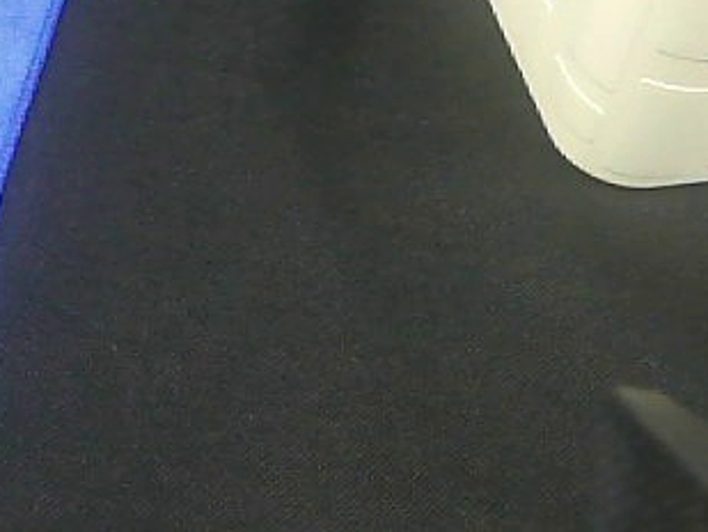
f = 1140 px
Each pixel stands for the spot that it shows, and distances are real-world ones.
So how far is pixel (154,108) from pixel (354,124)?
around 0.079 m
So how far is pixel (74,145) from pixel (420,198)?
around 0.133 m
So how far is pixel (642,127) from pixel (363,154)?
around 0.104 m
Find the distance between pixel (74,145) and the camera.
around 0.430 m
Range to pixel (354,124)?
around 0.452 m
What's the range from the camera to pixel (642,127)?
around 0.409 m
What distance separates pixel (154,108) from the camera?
around 0.445 m
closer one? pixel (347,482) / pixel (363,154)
pixel (347,482)
